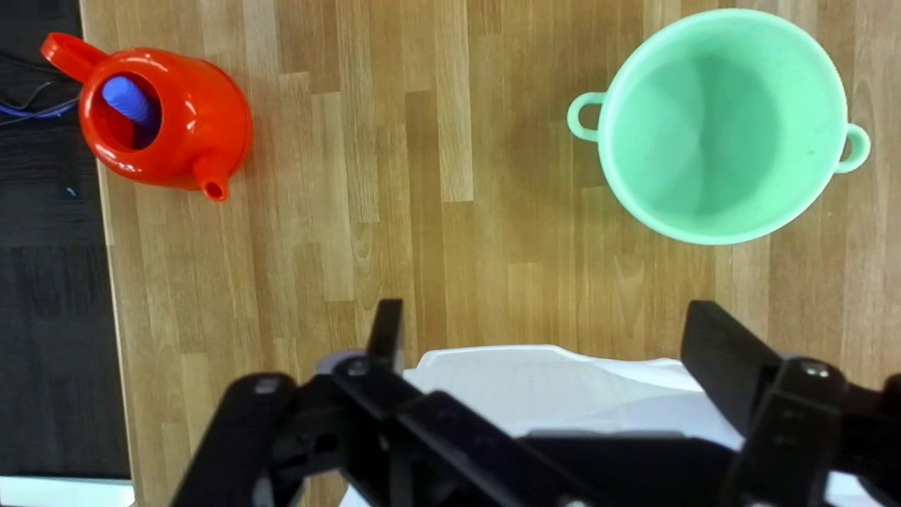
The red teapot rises 3.4 inches from the table.
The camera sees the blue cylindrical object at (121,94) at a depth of 14.5 inches.
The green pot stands 2.3 inches high.
